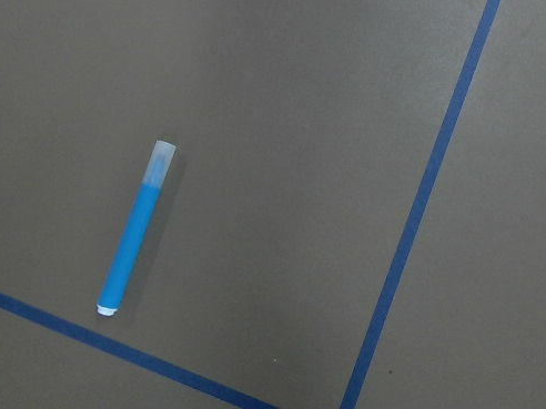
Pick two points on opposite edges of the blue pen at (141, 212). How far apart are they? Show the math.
Real size ≈ 13.3 cm
Opposite edges: (104, 315), (167, 143)
Size in pixels = sqrt((167 - 104)^2 + (315 - 143)^2) = 183 px
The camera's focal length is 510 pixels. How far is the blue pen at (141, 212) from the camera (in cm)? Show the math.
Distance = focal length * real size / size in pixels = 510 * 13.3 / 183 = 37.1 cm
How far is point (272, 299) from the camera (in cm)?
38.4
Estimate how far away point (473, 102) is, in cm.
41.4
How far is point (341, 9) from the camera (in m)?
0.426
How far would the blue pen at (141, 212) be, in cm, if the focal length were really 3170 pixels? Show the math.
Distance = focal length * real size / size in pixels = 3170 * 13.3 / 183 = 230.4 cm
